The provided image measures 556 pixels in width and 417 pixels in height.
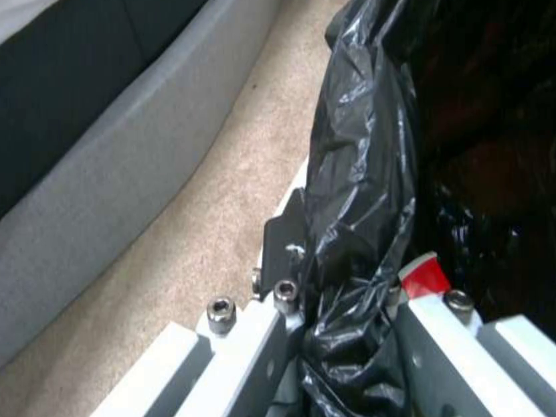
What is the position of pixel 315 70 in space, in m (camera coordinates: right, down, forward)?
(0.091, -0.249, 0.791)

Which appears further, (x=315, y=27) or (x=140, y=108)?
(x=315, y=27)

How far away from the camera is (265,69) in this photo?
0.83 metres

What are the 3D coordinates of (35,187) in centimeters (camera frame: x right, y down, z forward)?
(-31.4, -2.1, 41.7)

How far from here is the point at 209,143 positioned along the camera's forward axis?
681 millimetres

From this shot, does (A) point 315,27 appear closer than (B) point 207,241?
No

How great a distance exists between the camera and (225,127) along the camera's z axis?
2.374 feet

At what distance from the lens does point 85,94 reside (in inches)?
17.42

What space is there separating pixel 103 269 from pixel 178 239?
0.13 metres

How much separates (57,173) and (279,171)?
1.161 feet

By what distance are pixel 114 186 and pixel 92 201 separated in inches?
1.45

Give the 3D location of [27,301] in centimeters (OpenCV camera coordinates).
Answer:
(-36.7, 10.3, 47.2)

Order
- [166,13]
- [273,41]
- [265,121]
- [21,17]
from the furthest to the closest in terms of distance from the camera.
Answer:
[273,41] → [265,121] → [166,13] → [21,17]

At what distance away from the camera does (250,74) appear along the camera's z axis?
0.83 m

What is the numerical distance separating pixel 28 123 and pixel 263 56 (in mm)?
597

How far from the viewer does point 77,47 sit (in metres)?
0.42

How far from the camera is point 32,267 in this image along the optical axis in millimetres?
458

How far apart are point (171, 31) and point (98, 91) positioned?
0.16m

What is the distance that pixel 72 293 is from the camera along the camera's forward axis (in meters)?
0.52

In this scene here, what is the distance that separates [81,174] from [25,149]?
0.260 feet

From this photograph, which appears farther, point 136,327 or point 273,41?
point 273,41

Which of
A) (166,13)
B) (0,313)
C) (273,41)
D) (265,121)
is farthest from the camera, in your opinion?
(273,41)

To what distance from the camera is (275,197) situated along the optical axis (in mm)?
586
